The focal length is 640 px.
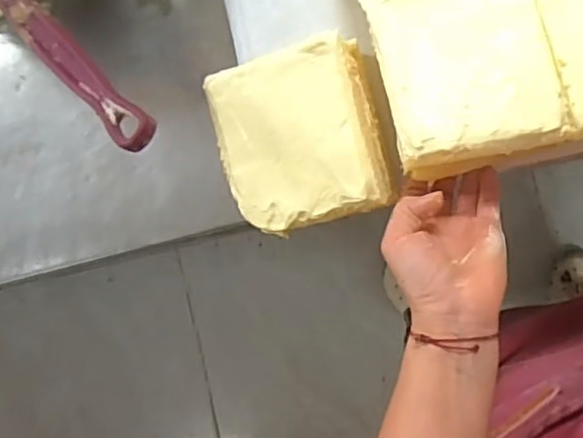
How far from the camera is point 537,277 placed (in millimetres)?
1191

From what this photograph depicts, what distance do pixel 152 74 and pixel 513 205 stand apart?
835mm

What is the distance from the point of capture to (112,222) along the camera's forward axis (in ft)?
2.025

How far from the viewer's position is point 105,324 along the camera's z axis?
146.2 cm

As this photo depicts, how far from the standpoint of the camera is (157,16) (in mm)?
606

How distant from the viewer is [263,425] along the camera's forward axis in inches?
54.41

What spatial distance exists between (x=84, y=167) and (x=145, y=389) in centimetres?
94.2

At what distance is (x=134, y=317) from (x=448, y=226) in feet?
3.640

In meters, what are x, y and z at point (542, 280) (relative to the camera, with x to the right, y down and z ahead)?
(0.488, 0.117, 1.186)

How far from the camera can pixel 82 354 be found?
1.481m

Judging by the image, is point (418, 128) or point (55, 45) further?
point (55, 45)

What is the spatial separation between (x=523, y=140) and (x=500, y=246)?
0.074 m

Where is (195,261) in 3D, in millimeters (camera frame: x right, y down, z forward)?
(-188, 85, 1393)

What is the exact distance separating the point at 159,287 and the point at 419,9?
1095 millimetres

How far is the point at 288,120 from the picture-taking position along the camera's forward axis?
0.460 metres

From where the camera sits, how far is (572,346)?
58.2 centimetres

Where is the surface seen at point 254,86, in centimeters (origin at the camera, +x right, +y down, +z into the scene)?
(-2.3, -9.6, 46.7)

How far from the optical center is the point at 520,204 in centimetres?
120.1

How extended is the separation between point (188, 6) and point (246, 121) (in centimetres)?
18.3

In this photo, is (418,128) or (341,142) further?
(341,142)
